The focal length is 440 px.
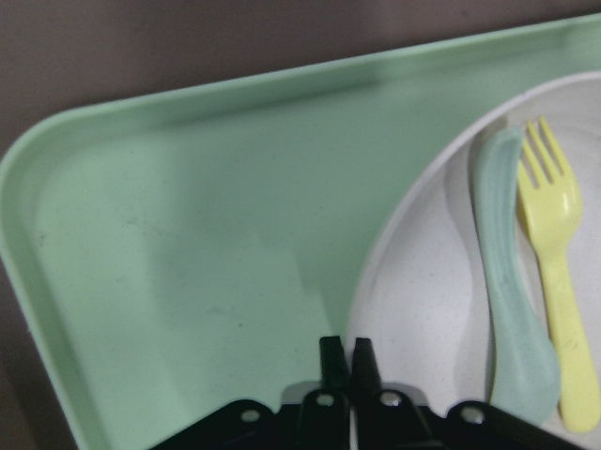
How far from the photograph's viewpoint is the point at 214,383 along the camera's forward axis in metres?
0.188

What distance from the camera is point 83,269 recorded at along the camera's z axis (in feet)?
0.546

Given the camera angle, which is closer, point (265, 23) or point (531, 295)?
point (265, 23)

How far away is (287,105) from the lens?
18.3 cm

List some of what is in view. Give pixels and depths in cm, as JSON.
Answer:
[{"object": "fork", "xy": [554, 280], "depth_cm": 19.9}, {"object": "plate", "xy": [423, 310], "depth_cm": 19.2}]

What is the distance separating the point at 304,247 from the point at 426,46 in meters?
0.105

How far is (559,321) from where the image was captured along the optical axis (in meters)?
0.203

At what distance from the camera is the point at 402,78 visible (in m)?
0.197

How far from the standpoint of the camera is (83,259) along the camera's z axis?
16.6cm

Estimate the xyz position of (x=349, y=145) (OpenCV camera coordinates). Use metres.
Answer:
(0.018, -0.035, 0.194)

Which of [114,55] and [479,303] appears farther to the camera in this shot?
[479,303]

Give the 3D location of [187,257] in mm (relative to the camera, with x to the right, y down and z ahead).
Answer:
(-49, 13, 179)

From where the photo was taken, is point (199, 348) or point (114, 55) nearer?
point (114, 55)

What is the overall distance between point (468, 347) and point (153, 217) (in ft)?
0.491

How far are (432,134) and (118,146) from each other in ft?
0.450

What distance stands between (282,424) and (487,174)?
0.128 metres

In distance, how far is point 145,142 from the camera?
6.57 inches

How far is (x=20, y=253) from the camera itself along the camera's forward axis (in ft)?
0.513
